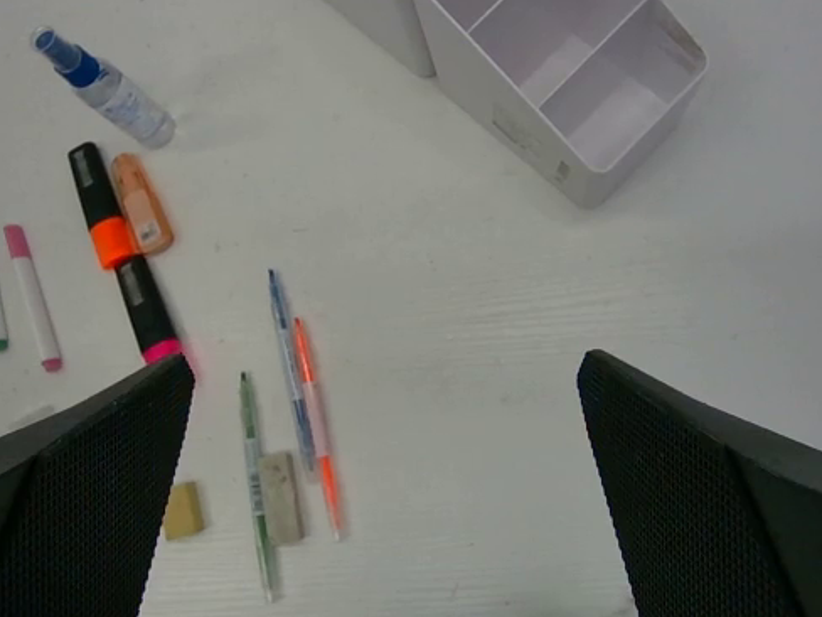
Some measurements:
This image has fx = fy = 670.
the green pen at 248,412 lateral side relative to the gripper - Left.
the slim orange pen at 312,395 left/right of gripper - Left.
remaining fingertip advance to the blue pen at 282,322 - 18.1 centimeters.
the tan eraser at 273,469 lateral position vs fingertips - 7.4 centimeters left.
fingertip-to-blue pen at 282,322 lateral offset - 7.3 centimeters left.
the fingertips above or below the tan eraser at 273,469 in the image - Above.
